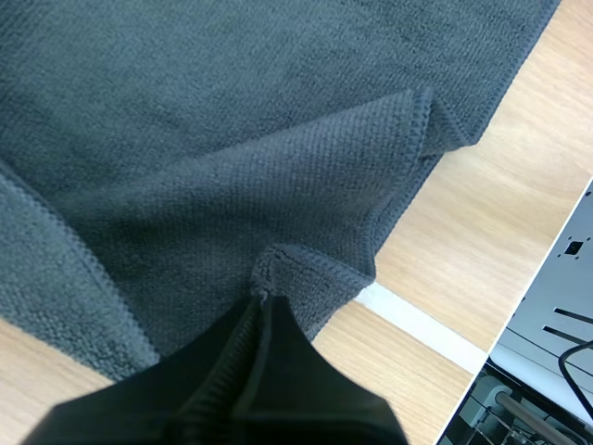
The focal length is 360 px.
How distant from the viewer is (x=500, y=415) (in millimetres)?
707

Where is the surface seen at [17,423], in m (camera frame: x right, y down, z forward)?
(-0.118, 0.084, 0.148)

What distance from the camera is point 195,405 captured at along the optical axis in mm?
57

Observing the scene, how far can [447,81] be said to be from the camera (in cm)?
15.6

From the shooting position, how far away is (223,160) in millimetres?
148

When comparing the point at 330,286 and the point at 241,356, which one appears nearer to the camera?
the point at 241,356

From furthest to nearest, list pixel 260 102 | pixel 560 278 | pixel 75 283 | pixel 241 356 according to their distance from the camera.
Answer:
1. pixel 560 278
2. pixel 260 102
3. pixel 75 283
4. pixel 241 356

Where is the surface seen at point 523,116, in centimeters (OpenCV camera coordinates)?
(10.3, -4.9, 16.7)

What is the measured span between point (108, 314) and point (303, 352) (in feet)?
0.290

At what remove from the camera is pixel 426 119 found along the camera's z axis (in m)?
0.141

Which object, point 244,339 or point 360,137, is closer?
point 244,339

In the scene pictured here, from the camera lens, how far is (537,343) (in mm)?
653

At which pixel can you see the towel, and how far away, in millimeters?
[231, 139], 154 millimeters

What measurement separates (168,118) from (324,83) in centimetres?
6.8

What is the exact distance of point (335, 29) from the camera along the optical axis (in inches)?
6.04

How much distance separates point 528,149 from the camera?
0.167 metres

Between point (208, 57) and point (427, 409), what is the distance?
184mm

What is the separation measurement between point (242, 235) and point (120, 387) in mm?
92
